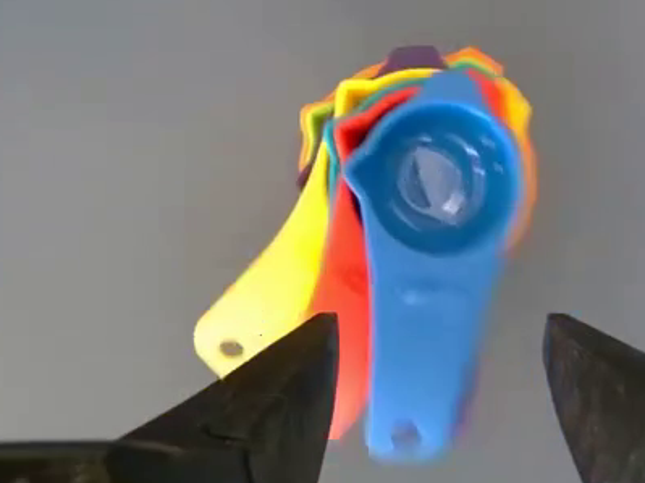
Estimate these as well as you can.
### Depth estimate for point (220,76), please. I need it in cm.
Somewhere near 24cm.

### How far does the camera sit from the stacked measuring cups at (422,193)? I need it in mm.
About 175mm from the camera.

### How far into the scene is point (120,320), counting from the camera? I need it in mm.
Point (120,320) sits about 248mm away.

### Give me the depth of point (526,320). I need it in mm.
About 232mm.

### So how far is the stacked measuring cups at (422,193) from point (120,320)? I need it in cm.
Somewhere around 15cm.

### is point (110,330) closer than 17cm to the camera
No.

